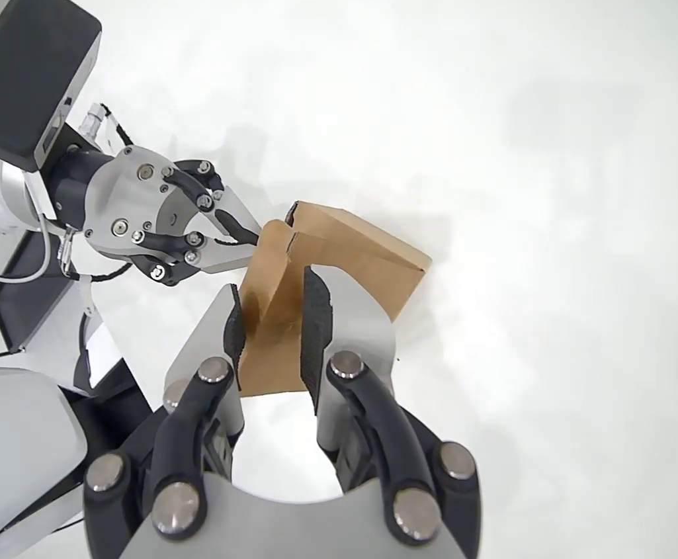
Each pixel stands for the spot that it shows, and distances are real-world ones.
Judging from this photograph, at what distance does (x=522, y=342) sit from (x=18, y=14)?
31.2 centimetres

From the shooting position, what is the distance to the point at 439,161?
0.777 feet

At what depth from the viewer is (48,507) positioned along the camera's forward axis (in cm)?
30.9

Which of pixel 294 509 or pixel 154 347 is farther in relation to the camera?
pixel 154 347

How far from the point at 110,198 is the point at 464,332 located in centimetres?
25.4

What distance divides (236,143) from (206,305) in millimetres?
156

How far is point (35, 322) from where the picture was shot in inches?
48.14

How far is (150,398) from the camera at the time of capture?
33.8 cm

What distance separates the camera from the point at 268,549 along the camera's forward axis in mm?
49

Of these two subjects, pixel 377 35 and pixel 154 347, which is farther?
pixel 154 347

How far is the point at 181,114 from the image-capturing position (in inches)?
11.62

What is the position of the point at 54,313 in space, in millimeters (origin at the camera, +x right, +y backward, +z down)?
(-1302, -1279, 152)

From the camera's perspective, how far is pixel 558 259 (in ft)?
0.724

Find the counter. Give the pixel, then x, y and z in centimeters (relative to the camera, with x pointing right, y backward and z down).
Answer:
(520, 153), at (12.0, -22.3, -8.4)

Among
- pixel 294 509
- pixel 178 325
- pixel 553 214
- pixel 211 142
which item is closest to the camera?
pixel 294 509

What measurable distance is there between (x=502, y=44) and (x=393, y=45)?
74mm

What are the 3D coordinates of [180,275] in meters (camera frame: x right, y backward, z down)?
(-0.106, -0.199, -0.003)

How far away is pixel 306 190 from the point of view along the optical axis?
0.874ft
